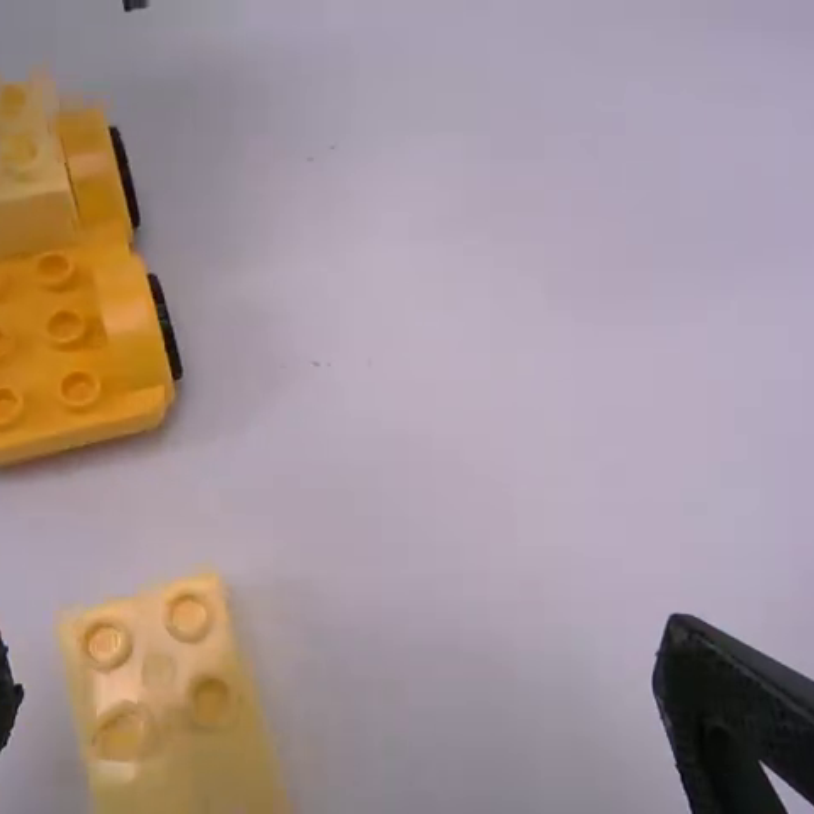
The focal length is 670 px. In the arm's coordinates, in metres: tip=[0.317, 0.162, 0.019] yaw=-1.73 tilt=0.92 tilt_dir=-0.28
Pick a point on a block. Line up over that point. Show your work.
Block: pixel (170, 730)
Where the gripper would land: (295, 687)
Offset right in the image ≈ -0.025 m
Offset up in the image ≈ -0.009 m
Image right, in the arm's axes = (cos(yaw), sin(yaw)) = (cos(-1.73), sin(-1.73)) = (-0.159, -0.987)
Image up, in the arm's axes = (-sin(yaw), cos(yaw)) = (0.987, -0.159)
Move = offset right × image right + offset up × image up = -0.025 × (-0.159, -0.987) + (-0.009) × (0.987, -0.159) = (-0.005, 0.026) m
New position = tip + move = (0.317, 0.162) + (-0.005, 0.026) = (0.312, 0.188) m
Distance to move = √((-0.005)² + 0.026²) = 0.026 m
Already lined up (within 0.02 m)? 0.026 ≥ 0.02, so no
